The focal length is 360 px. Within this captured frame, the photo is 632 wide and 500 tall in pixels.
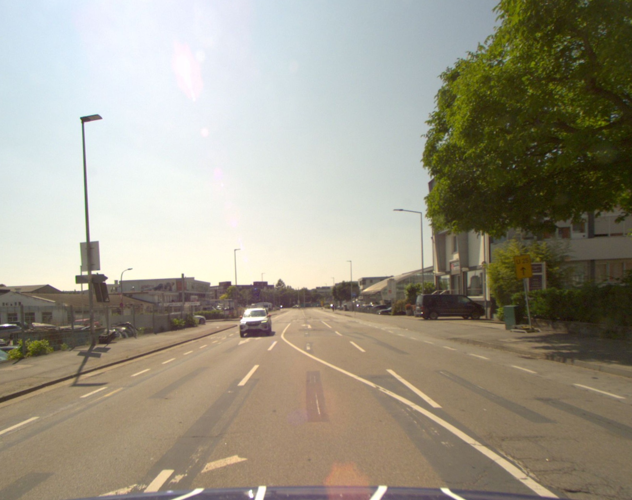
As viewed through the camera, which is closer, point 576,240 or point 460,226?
point 460,226

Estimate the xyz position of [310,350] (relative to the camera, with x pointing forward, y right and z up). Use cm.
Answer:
(1220, -24, -352)

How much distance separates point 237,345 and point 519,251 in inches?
837

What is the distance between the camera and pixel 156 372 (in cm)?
886

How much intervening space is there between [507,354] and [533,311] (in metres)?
4.42

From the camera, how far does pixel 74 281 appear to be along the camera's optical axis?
13.1 meters

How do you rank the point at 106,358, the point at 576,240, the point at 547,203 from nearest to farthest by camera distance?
the point at 106,358, the point at 547,203, the point at 576,240

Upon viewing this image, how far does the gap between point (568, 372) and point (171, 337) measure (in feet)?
54.7

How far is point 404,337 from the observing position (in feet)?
57.6

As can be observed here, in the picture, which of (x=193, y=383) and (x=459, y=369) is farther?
(x=459, y=369)

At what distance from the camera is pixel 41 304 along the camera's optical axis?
47.8 metres

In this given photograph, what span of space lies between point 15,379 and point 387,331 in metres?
17.8

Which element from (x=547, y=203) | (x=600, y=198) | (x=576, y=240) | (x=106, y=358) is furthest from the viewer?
(x=576, y=240)

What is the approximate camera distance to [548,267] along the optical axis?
25.9 metres

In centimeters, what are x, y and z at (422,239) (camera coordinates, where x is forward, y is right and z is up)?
(3359, 895, 61)

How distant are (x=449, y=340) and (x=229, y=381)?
1179 centimetres

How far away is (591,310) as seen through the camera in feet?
42.6

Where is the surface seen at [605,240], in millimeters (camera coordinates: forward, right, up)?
(29726, 20462, 258)

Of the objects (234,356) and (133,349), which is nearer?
(234,356)

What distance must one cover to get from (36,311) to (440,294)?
55472 mm

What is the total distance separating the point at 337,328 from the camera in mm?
22906

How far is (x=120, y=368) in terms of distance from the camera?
31.7 feet

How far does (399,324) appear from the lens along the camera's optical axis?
1040 inches
